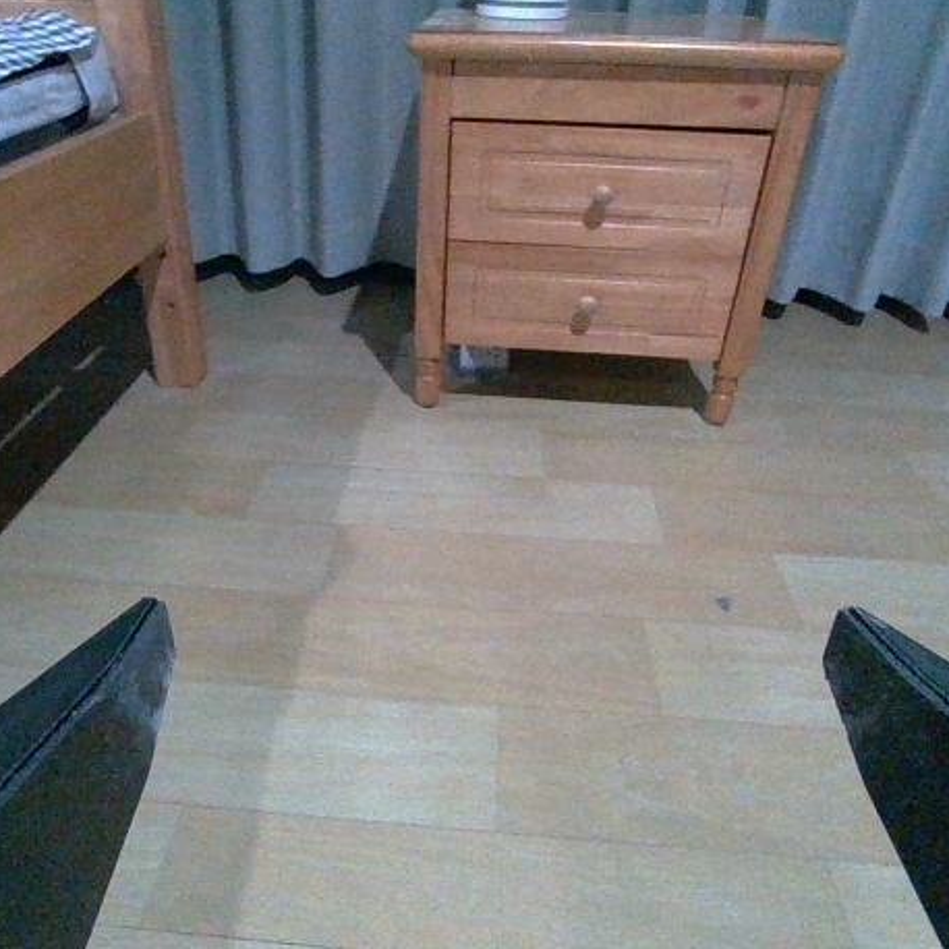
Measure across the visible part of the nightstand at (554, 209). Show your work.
True size ≈ 43.8 cm
Opposite edges: (419, 201), (783, 224)
Size in pixels = √((783 - 419)² + (224 - 201)²) = 365 px
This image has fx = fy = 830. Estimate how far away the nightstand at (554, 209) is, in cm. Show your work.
Depth = focal length × true size / size in pixels = 830 × 43.8 / 365 = 99.6 cm
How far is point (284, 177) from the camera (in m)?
1.326
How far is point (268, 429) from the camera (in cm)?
111.8
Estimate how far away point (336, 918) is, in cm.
56.1
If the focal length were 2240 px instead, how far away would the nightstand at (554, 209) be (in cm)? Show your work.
Depth = focal length × true size / size in pixels = 2240 × 43.8 / 365 = 268.8 cm
